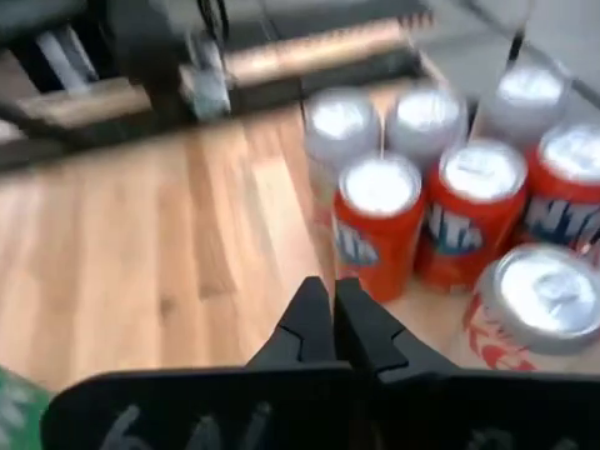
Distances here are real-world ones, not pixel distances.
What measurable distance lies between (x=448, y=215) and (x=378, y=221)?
53 millimetres

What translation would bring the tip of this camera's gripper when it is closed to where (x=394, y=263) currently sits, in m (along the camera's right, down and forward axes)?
(0.060, 0.009, 0.188)

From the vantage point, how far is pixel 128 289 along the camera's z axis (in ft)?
1.452

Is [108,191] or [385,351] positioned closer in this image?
[385,351]

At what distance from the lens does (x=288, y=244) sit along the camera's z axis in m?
0.458

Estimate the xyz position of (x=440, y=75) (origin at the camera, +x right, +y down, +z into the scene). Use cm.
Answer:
(21.1, -22.4, 61.0)

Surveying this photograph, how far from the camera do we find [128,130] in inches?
23.30

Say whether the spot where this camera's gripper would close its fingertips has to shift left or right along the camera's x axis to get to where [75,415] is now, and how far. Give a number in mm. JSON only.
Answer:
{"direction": "left", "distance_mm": 29}

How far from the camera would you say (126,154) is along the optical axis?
23.09 inches

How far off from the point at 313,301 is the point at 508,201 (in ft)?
0.730

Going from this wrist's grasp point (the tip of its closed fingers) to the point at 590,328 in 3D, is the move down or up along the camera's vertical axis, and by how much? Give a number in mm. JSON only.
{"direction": "down", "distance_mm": 32}

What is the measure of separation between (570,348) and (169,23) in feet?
1.826

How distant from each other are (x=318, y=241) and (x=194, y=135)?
27.2 cm

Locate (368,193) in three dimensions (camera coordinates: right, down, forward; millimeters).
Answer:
(45, -21, 272)

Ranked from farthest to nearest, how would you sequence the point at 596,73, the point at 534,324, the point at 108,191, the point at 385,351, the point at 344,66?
1. the point at 596,73
2. the point at 344,66
3. the point at 108,191
4. the point at 534,324
5. the point at 385,351

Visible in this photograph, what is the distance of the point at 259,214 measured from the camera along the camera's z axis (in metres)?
0.491

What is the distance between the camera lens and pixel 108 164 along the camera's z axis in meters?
0.577

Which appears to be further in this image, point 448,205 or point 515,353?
point 448,205

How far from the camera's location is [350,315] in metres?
0.081

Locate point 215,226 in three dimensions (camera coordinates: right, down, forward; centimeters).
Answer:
(-10.1, 0.2, 48.5)

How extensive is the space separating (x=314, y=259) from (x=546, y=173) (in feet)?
0.777

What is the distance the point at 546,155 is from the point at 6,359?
0.517 meters

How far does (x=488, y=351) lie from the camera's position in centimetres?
24.2

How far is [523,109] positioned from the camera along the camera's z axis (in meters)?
0.317

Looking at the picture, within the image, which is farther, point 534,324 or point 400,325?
point 534,324

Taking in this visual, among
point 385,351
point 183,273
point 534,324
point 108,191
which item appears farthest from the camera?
point 108,191

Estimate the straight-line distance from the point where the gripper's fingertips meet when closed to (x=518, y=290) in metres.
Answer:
0.154
